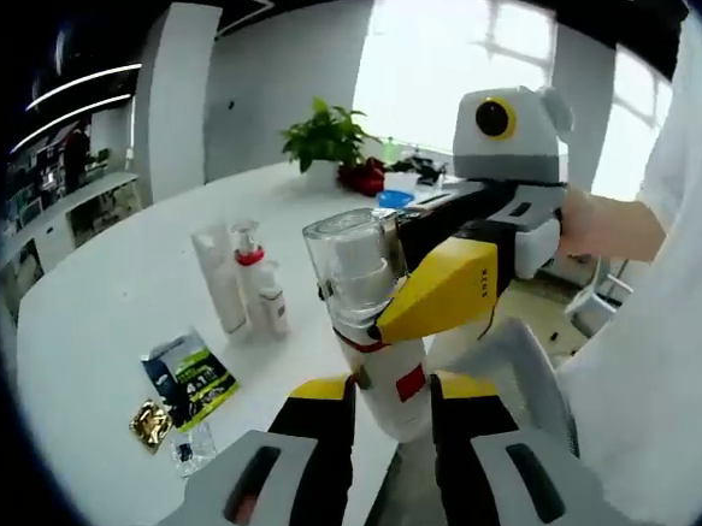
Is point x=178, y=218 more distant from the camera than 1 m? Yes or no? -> No
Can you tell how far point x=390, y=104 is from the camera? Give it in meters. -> The estimated depth of point x=390, y=104 from the camera is 1.966 m.
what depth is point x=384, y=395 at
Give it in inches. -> The camera sees point x=384, y=395 at a depth of 3.7 in.
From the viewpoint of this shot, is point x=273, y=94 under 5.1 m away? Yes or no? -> Yes
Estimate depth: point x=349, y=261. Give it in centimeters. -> The distance from the camera to point x=349, y=261 is 7.4 cm.
